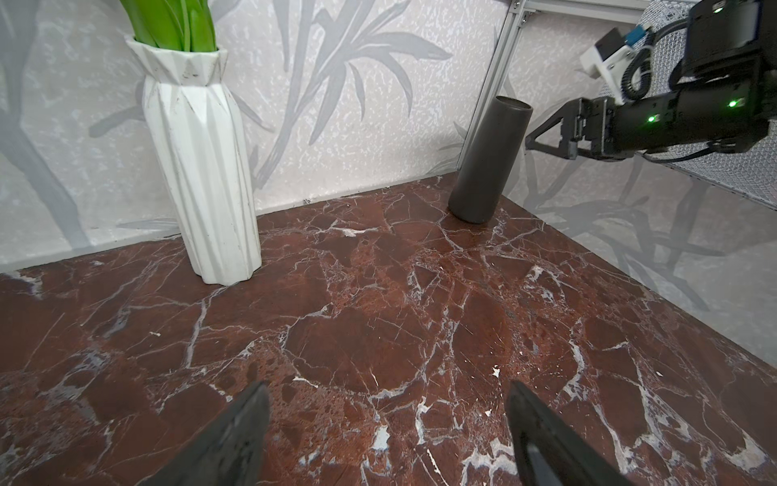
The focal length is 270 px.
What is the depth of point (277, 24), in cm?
37.8
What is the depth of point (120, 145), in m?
0.346
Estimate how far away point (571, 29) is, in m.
0.553
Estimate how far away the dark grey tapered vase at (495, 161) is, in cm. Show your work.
Real span ≈ 8.4 cm
Edge pixels: (468, 151), (511, 168)
Apparent span = √((511 - 468)² + (168 - 151)²) = 46 px
Depth = focal length × real span / apparent span = 270 × 8.4 / 46 = 49.3 cm
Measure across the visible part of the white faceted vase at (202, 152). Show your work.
Real span ≈ 23.4 cm
Edge pixels: (178, 51), (234, 283)
Apparent span = √((234 - 178)² + (283 - 51)²) = 239 px
